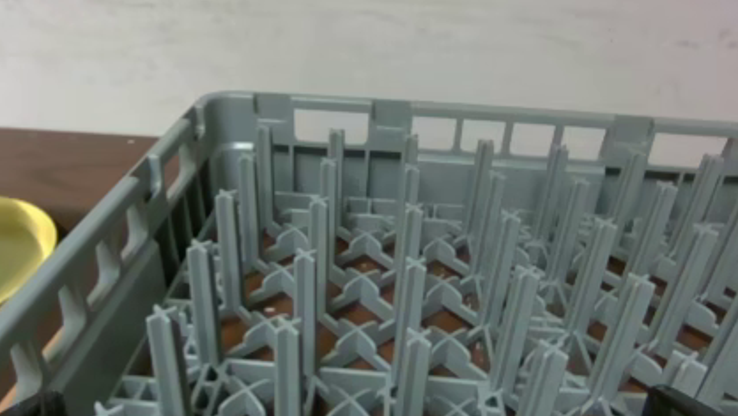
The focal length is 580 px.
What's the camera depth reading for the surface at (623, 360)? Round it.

30 centimeters

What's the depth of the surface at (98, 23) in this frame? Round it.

56 centimeters

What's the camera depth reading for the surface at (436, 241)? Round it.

43 centimeters

